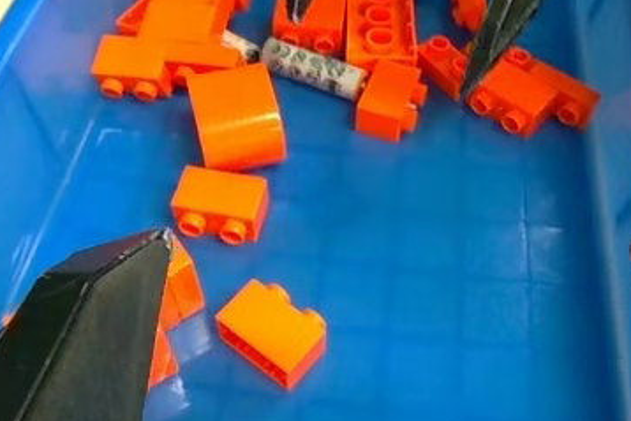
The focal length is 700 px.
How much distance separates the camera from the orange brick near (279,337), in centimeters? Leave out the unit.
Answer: 20.8
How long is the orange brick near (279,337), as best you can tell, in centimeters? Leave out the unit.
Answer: 3.1
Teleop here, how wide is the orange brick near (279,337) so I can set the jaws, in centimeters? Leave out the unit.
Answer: 2.1
